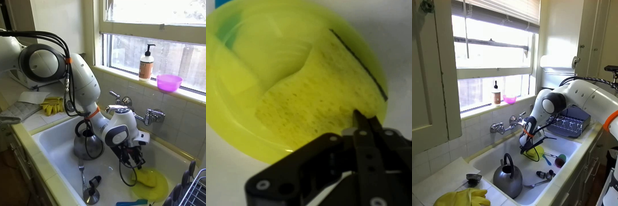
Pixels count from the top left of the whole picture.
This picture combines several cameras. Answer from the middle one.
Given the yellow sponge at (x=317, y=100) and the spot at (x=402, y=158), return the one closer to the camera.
spot at (x=402, y=158)

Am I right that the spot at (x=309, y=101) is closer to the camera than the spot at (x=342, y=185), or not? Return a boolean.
false

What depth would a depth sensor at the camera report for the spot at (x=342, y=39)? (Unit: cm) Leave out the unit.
16.8

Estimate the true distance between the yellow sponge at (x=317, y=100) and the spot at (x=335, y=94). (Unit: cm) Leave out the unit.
1.6

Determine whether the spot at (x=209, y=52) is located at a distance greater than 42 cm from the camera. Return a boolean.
false

